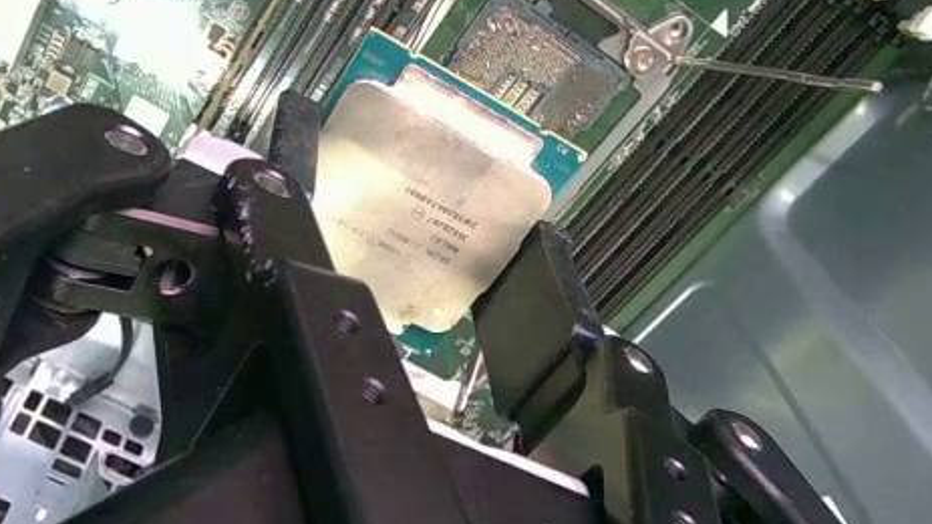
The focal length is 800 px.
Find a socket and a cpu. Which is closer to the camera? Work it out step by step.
Socket: at (544, 53), depth: about 24.5 cm
Cpu: at (427, 234), depth: about 14.6 cm
Comparison: 14.6 < 24.5
Answer: cpu
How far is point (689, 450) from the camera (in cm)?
9.9
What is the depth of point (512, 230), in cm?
14.6
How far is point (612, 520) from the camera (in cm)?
8.6
